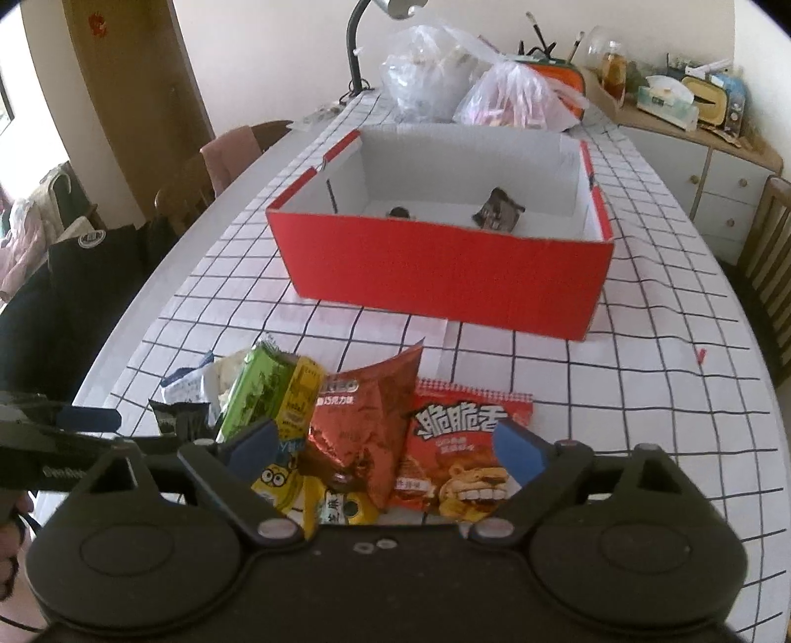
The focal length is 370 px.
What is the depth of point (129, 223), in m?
1.731
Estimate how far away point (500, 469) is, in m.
0.200
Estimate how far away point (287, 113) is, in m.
1.033
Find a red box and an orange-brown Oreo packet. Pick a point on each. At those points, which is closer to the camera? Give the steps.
Red box: at (537, 280), depth ≈ 24.6 cm
Orange-brown Oreo packet: at (361, 416), depth ≈ 20.1 cm
Comparison: 20.1 < 24.6
Closer: orange-brown Oreo packet
